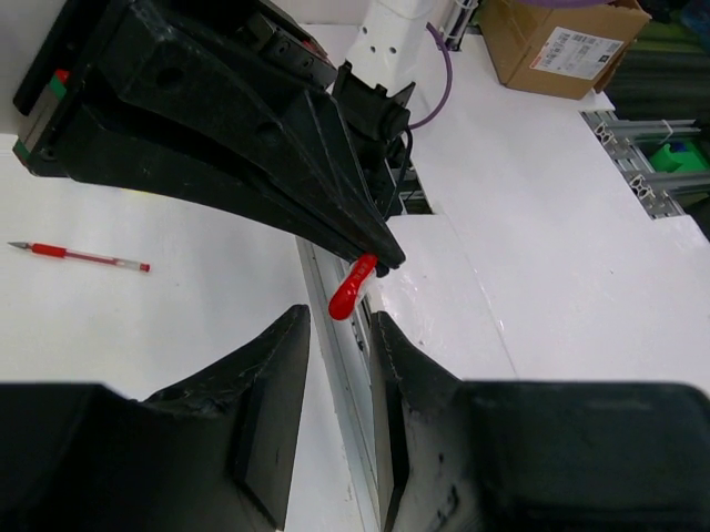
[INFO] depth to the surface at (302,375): 13.7cm
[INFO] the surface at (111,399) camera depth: 3.5cm
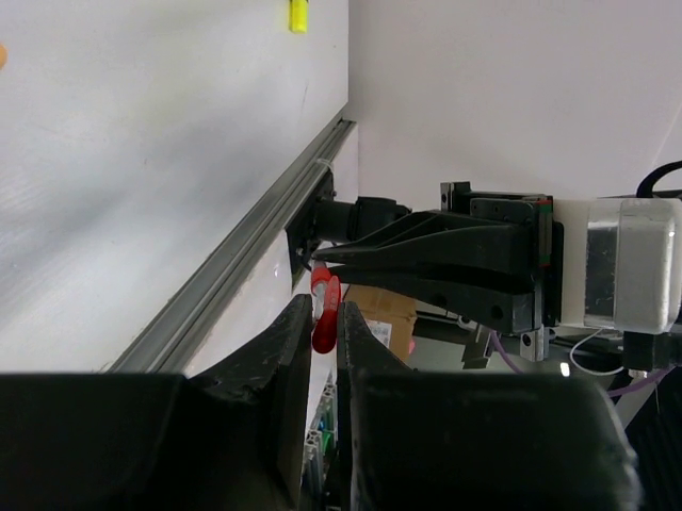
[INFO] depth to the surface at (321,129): 64.2cm
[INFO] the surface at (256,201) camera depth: 46.2cm
